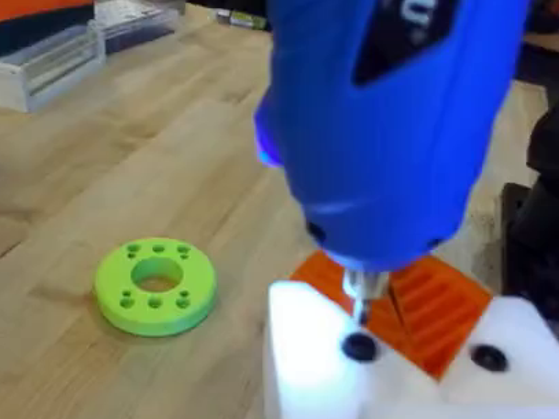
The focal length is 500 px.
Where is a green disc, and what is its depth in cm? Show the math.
Location: (155, 275)
Edge pixels: (95, 287), (216, 287)
Apparent span = 216 - 95 = 121 px
Physical span ≈ 8.6 cm
Distance = focal length × physical span / apparent span = 500 × 8.6 / 121 = 35.5 cm
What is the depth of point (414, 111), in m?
0.08
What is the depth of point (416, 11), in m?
0.07
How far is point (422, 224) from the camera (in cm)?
9.4
